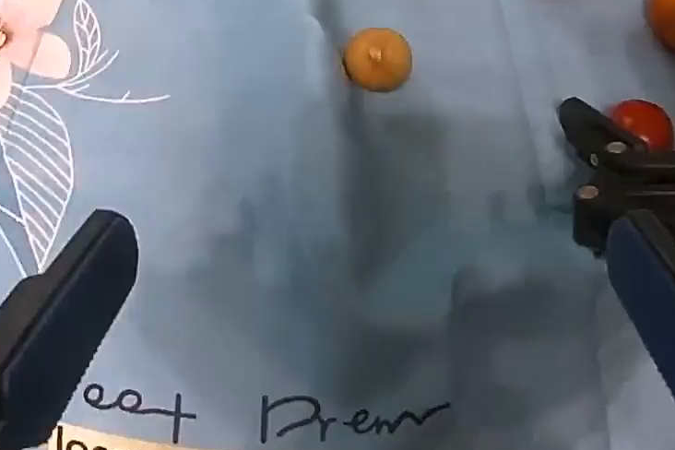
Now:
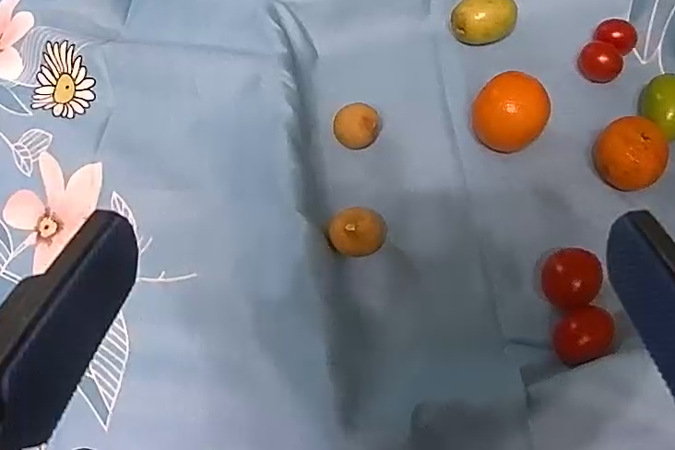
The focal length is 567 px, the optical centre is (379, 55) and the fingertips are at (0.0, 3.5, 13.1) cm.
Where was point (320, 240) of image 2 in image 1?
[335, 61]
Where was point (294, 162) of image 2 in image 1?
out of view
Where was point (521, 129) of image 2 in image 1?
out of view
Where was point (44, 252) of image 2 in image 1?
out of view
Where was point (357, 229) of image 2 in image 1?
[382, 55]
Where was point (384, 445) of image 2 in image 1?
[411, 327]
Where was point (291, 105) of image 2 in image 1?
out of view
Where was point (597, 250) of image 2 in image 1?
[662, 105]
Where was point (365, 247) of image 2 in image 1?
[388, 79]
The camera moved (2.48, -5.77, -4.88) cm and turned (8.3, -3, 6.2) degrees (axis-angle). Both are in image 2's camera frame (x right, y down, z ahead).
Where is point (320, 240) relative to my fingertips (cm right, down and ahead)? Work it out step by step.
Same point in image 1: (335, 61)
Lens distortion: too large to triangulate
Depth: about 26.8 cm
Right of the camera: about -2.9 cm
Down from the camera: about 9.1 cm
Offset = (right, down, depth) - fingertips = (-2.9, 9.1, 26.8) - (0.0, 3.5, 13.1) = (-2.9, 5.6, 13.7) cm
If I closed now, would that point be between the fingertips? no
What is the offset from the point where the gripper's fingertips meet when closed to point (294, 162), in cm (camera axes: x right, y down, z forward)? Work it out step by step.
Same point in image 1: out of view, so can't triangulate
Depth: about 29.1 cm
Right of the camera: about -4.5 cm
Down from the camera: about 5.6 cm
Offset = (right, down, depth) - fingertips = (-4.5, 5.6, 29.1) - (0.0, 3.5, 13.1) = (-4.5, 2.1, 16.0) cm
If I closed now, would that point be between the fingertips? no
